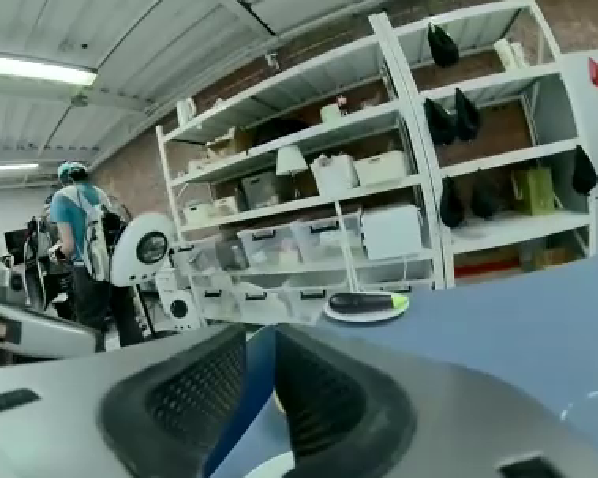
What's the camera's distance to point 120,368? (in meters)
0.06

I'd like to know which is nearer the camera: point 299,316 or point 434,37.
point 434,37

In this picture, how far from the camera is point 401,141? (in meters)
1.71

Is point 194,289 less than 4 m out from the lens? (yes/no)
Yes

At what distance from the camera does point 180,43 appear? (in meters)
1.68

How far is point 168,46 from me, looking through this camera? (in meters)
1.66

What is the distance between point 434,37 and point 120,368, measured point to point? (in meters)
1.58

